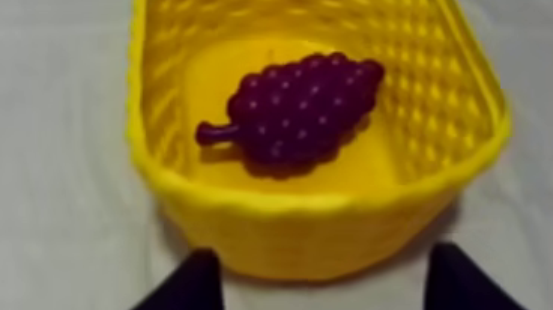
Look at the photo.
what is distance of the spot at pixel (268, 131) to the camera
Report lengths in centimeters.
The z-distance from the camera to the spot at pixel (268, 131) is 33.8 centimeters.
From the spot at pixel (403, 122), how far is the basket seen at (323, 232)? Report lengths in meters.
As the crow flies, the spot at pixel (403, 122) to the basket seen at (323, 232) is 0.145 meters.
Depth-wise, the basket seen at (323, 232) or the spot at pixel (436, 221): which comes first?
Comparing the basket seen at (323, 232) with the spot at pixel (436, 221), the nearer to the camera is the basket seen at (323, 232).
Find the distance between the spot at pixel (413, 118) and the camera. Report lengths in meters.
Measured from the camera, the spot at pixel (413, 118) is 0.356 meters away.
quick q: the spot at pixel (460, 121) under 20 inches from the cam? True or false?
True
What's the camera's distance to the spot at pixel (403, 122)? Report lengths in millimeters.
The estimated depth of the spot at pixel (403, 122) from the camera is 370 millimeters.
